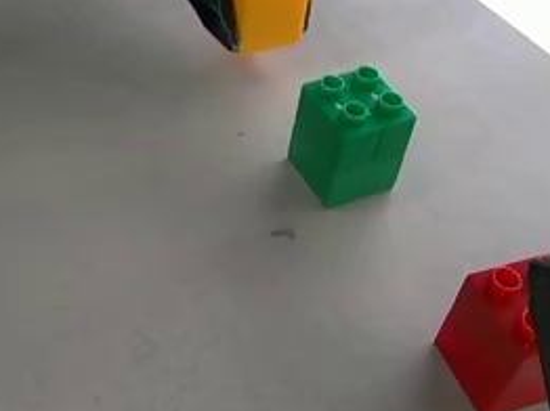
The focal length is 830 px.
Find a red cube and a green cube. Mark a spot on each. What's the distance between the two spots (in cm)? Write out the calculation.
Red cube: at (488, 336), depth ≈ 23.9 cm
Green cube: at (351, 122), depth ≈ 28.1 cm
Offset across the image ≈ 7.3 cm
Depth offset = 28.1 − 23.9 = 4.2 cm
Straight-line distance = √(offset across the image² + depth offset²) = √(7.3² + 4.2²) = 8.4 cm
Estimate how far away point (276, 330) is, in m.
0.27
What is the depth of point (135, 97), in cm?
34.2
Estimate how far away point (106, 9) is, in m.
0.38
